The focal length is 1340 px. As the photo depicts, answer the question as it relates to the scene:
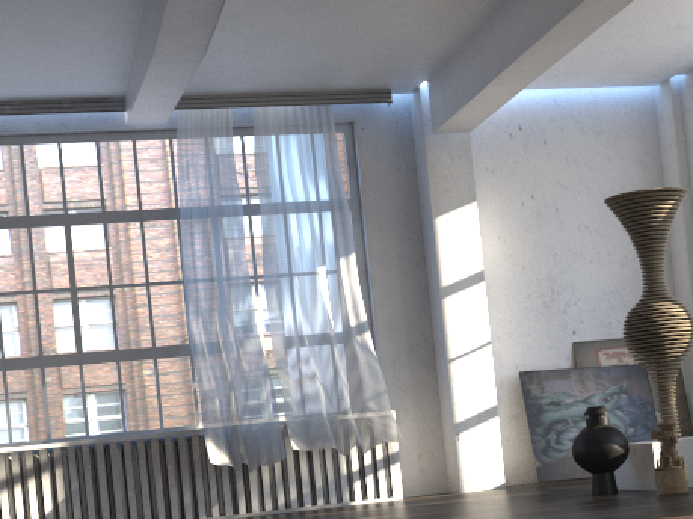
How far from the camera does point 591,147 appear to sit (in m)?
14.0

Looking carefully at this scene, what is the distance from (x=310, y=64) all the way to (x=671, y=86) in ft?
13.2

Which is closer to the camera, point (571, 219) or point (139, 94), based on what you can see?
point (139, 94)

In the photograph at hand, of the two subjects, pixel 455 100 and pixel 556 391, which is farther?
pixel 556 391

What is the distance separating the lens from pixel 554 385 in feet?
43.7

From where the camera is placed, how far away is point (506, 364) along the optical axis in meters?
13.4

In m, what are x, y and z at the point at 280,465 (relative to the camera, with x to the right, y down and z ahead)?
(-0.62, 1.92, 12.40)

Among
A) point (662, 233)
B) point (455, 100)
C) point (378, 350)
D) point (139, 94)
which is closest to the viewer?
point (662, 233)

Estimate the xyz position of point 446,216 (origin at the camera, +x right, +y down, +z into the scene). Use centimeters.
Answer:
(97, -41, 1310)

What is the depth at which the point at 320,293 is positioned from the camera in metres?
12.7

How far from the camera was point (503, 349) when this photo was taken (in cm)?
1342

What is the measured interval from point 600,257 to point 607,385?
4.40 feet

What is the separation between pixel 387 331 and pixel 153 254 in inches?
93.6

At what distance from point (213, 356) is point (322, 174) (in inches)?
80.8

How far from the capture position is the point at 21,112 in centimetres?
1245

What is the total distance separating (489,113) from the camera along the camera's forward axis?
12.4m

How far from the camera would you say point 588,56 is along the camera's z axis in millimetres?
12718

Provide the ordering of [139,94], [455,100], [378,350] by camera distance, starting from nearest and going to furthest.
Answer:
1. [139,94]
2. [455,100]
3. [378,350]

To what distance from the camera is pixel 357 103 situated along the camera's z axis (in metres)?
13.1

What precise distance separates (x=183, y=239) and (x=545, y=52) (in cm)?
401

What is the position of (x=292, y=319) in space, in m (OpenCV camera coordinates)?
(-0.51, 0.57, 12.66)

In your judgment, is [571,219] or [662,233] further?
[571,219]

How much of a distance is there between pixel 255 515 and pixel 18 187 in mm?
3725
